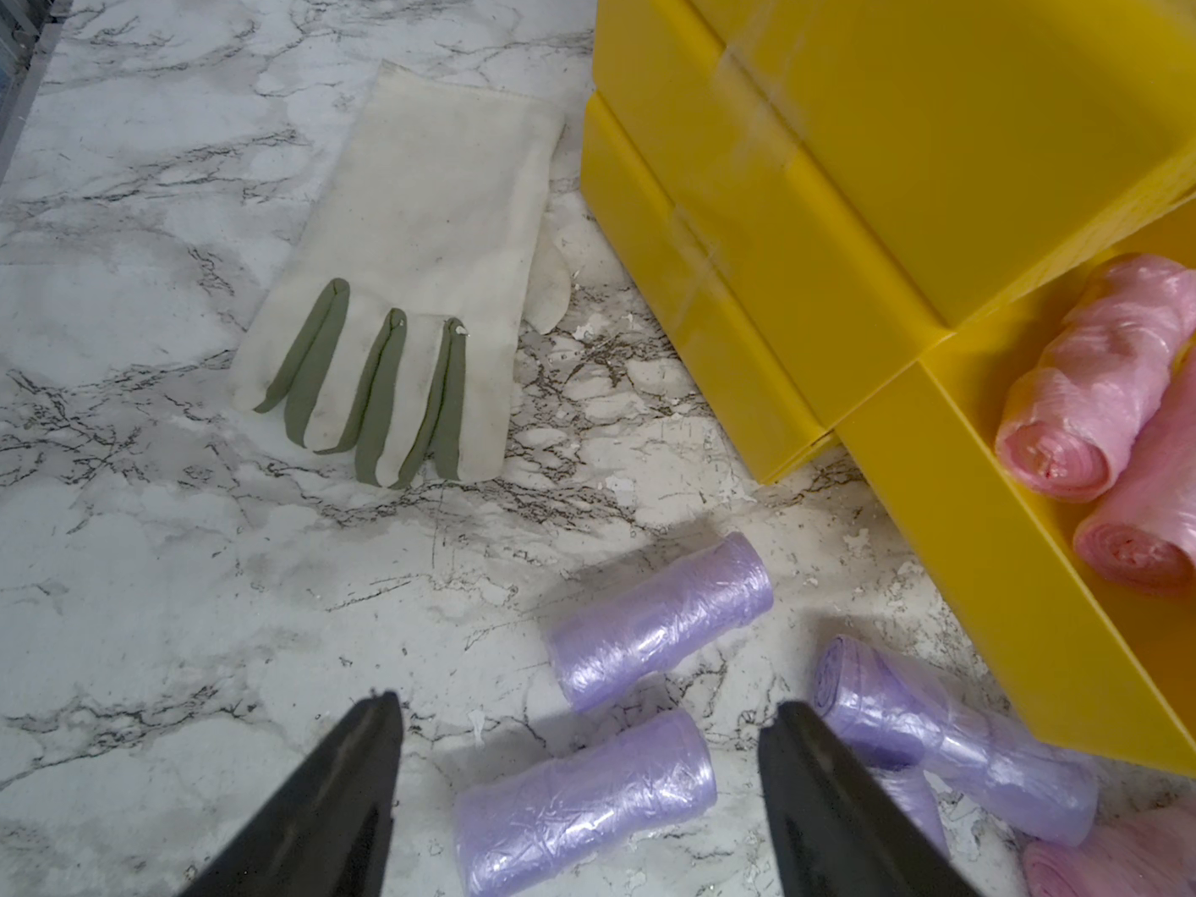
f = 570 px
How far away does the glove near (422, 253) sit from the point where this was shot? 33.2 centimetres
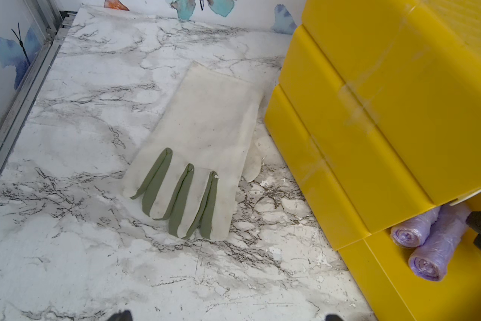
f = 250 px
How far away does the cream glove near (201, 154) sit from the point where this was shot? 34.9 centimetres
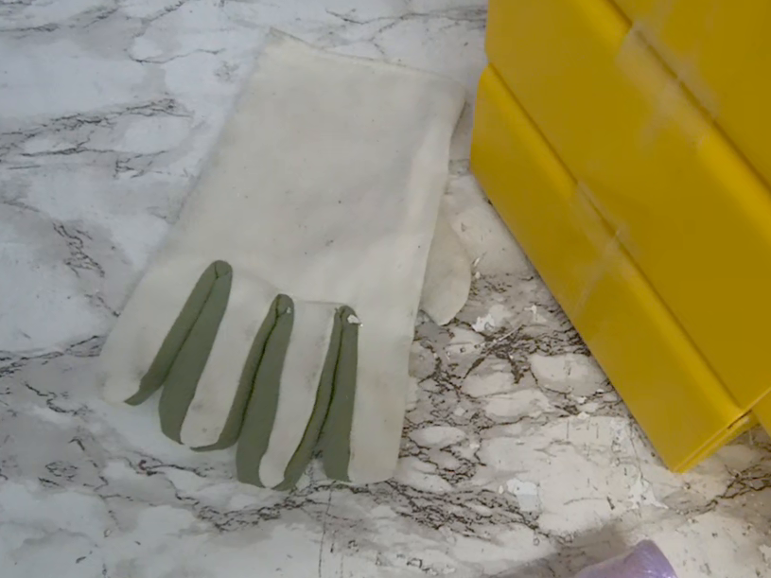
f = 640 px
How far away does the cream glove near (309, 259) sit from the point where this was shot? 33.6 centimetres
